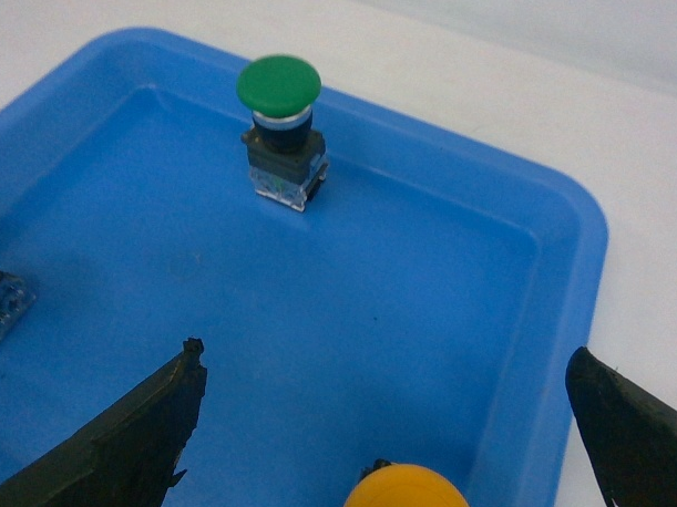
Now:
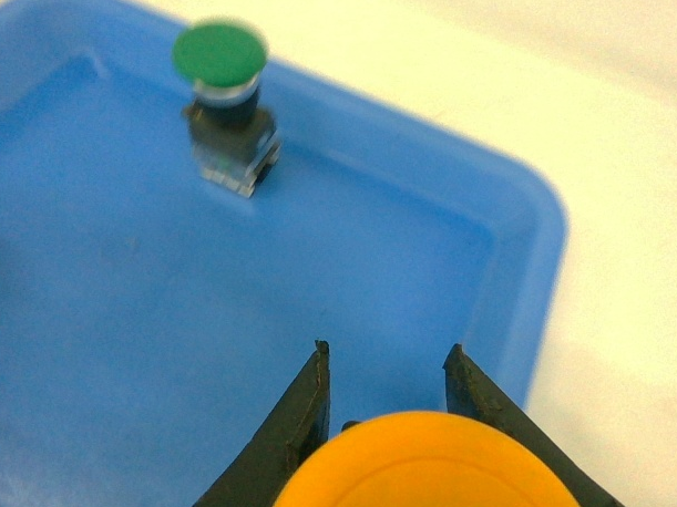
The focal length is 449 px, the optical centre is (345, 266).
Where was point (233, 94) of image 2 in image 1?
[289, 120]
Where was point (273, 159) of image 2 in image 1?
[322, 177]
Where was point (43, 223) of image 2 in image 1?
[117, 241]
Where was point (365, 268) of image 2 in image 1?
[413, 276]
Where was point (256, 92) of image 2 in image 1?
[310, 116]
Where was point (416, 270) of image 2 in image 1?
[462, 277]
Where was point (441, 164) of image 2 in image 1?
[482, 175]
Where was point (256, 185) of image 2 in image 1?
[307, 202]
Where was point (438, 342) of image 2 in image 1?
[488, 345]
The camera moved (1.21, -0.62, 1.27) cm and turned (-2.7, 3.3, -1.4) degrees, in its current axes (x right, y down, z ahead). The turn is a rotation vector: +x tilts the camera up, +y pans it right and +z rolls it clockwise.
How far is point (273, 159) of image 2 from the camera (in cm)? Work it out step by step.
Same point in image 1: (322, 177)
Lens distortion: small
Without the rotation = (322, 177) rotated by (2.7, -3.3, 1.4) degrees = (298, 153)
Disparity in x = 298 − 273 = 25 px
Pixels from centre = 298 − 345 = -47 px
Depth = (focal length × move right − pixels from centre × move ahead) ÷ disparity = (449 × 1.21 − (-47) × 1.27) ÷ 25 = (543.29 − (-59.69)) ÷ 25 = 602.98 ÷ 25 = 24.1 cm
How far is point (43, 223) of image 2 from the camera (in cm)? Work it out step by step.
Same point in image 1: (117, 241)
Lens distortion: small
Without the rotation = (117, 241) rotated by (2.7, -3.3, 1.4) degrees = (83, 212)
Disparity in x = 83 − 43 = 40 px
Pixels from centre = 83 − 345 = -262 px
Depth = (focal length × move right − pixels from centre × move ahead) ÷ disparity = (449 × 1.21 − (-262) × 1.27) ÷ 40 = (543.29 − (-332.74)) ÷ 40 = 876.03 ÷ 40 = 21.9 cm
